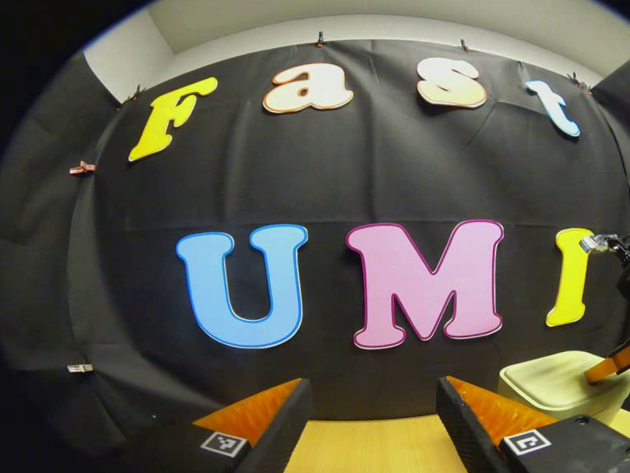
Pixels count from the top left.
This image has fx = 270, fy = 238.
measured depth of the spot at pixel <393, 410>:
51.7 centimeters
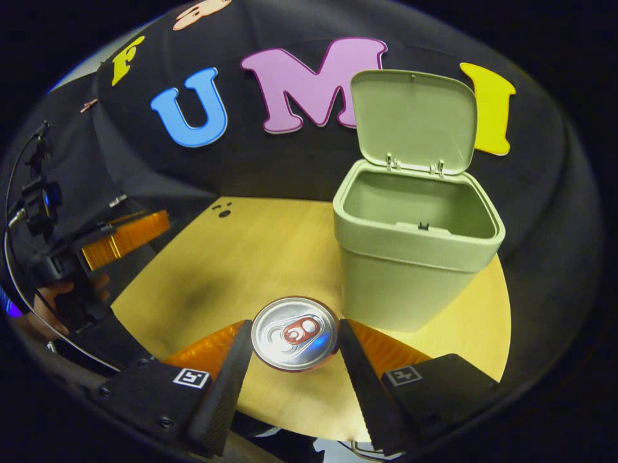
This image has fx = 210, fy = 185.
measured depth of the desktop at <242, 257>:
56.9 centimeters
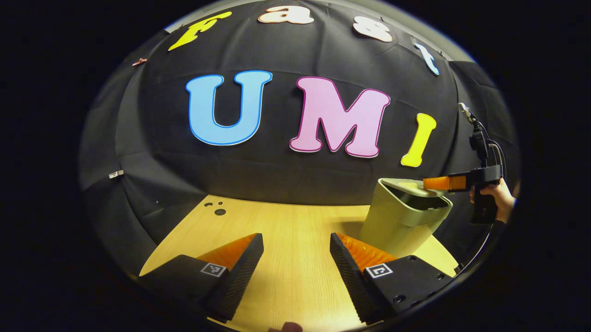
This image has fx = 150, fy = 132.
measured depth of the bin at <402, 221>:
23.5 centimeters
